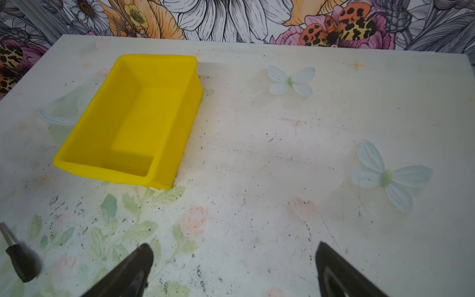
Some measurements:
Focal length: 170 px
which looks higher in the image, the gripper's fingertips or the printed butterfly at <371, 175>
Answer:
the printed butterfly at <371, 175>
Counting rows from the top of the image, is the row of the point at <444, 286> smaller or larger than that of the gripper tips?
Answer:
larger
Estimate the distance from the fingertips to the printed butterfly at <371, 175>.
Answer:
28.6 centimetres
